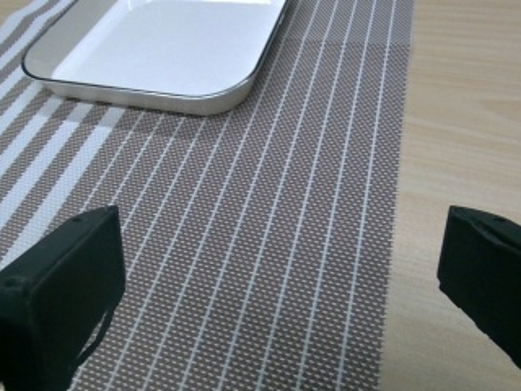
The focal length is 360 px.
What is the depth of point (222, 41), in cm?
23.2
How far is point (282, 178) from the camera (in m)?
0.167
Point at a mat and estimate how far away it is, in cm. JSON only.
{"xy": [248, 212], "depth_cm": 15.8}
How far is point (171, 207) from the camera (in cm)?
16.4
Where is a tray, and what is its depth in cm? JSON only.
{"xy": [157, 49], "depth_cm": 23.4}
